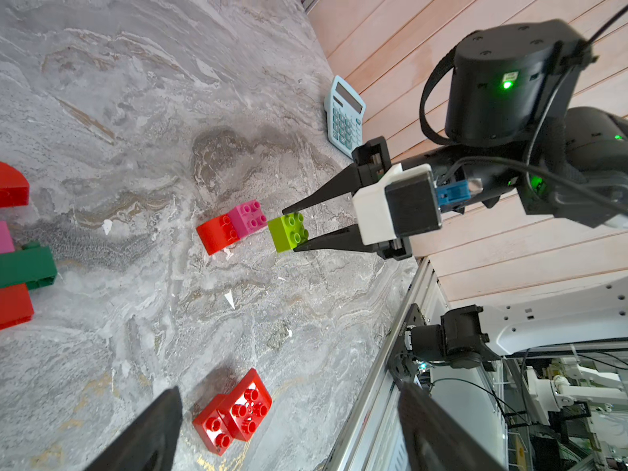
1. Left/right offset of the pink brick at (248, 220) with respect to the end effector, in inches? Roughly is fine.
2 inches to the left
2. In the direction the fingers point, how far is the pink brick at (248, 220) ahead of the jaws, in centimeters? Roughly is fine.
21 centimeters
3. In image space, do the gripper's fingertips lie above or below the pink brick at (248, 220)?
below
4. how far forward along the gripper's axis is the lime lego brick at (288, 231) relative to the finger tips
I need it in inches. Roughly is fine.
7 inches
